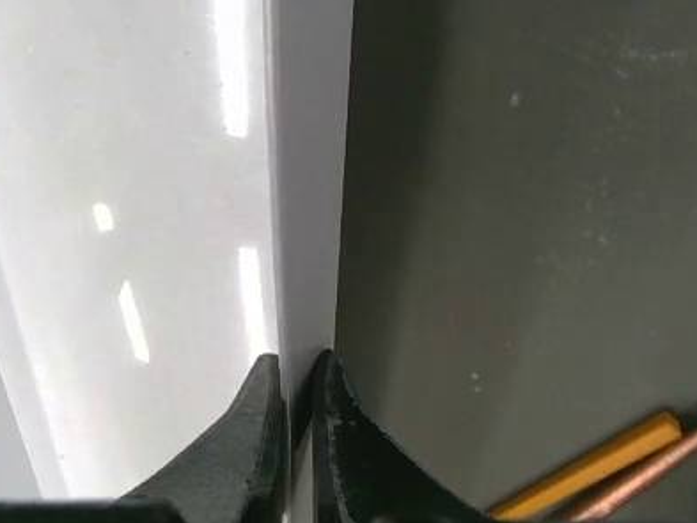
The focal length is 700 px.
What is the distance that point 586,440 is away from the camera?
0.701 ft

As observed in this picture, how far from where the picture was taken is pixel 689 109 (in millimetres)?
162

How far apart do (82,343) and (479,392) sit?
133mm

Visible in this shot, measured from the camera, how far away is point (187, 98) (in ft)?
0.58

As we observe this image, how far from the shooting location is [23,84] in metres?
0.19

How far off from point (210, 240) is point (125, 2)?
65 millimetres

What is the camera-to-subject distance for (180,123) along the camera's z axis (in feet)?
0.59

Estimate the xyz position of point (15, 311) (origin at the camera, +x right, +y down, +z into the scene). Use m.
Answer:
(-0.116, 0.017, 0.237)

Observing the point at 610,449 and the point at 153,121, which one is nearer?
the point at 153,121

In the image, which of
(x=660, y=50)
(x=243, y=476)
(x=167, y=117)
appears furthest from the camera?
(x=167, y=117)

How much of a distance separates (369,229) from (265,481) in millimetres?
115

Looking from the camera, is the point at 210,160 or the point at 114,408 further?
the point at 114,408

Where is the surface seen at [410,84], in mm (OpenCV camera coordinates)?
(15, -43, 170)

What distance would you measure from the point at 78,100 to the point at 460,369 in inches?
5.23

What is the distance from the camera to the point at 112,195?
19.8 cm

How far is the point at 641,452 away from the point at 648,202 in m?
0.08

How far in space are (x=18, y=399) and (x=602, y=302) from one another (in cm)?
21.1

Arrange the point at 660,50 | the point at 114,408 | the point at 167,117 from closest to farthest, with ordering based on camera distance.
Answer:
the point at 660,50 < the point at 167,117 < the point at 114,408

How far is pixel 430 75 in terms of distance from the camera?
168 mm

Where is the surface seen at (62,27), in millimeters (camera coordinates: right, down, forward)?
(-74, -60, 177)

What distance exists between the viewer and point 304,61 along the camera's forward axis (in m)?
0.12

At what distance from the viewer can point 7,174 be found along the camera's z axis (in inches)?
8.16
